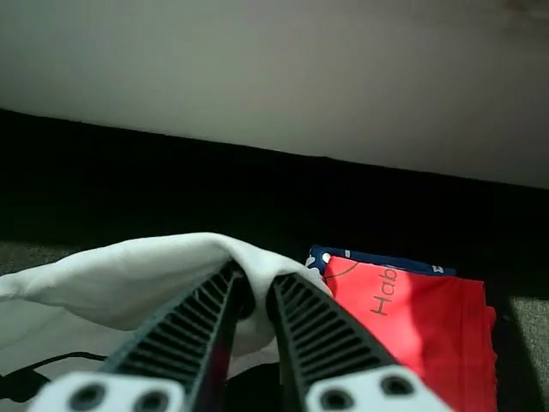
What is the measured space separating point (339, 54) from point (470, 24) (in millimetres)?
130

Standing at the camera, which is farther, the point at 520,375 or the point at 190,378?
the point at 520,375

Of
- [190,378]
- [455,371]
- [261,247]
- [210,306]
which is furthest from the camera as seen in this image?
[261,247]

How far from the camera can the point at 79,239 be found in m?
0.436

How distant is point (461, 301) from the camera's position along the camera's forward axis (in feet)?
1.260

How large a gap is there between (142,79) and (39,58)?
0.126 metres

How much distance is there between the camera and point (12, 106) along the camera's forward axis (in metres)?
0.556

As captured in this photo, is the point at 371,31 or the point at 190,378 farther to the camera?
the point at 371,31

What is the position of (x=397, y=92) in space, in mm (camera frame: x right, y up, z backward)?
(149, 128, -460)

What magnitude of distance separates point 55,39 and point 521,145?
22.97 inches

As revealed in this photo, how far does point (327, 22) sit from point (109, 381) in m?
0.401

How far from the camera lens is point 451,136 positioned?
19.78 inches

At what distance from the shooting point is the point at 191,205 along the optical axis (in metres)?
0.472

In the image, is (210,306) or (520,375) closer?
(210,306)

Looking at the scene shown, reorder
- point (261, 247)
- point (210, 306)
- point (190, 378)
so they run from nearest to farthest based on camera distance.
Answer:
point (190, 378), point (210, 306), point (261, 247)

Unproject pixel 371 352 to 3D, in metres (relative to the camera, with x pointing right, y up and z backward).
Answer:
(0.022, -0.033, -0.086)

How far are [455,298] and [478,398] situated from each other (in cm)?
8.9

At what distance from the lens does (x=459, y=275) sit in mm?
448

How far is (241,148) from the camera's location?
536 mm

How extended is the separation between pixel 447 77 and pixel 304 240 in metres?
0.242

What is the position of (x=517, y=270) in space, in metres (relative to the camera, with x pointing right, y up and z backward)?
(0.290, -0.082, -0.459)

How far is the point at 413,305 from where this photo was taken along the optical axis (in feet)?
1.217

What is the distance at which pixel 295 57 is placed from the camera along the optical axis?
17.26 inches
